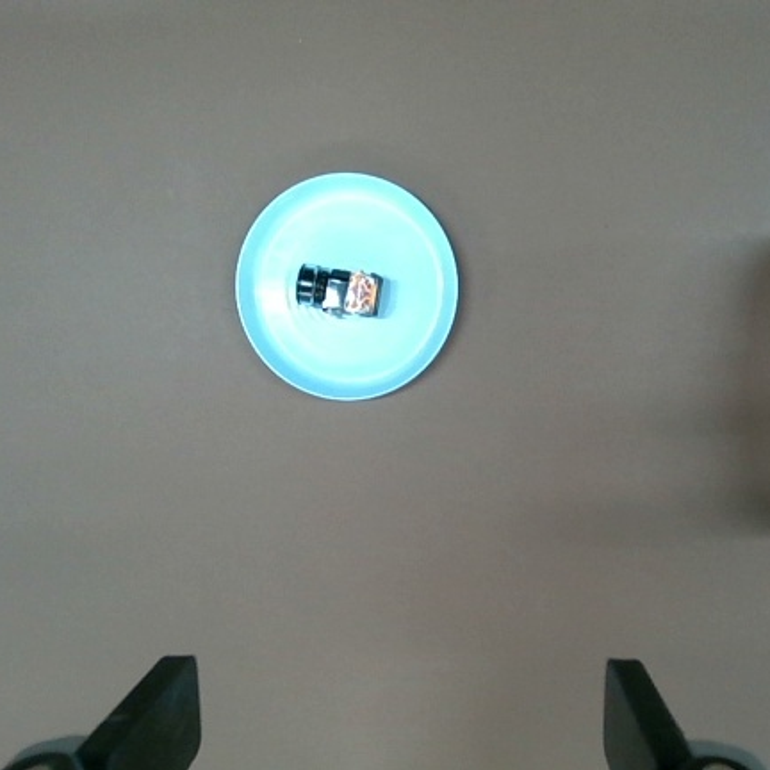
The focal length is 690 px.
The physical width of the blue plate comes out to 7.2 in.
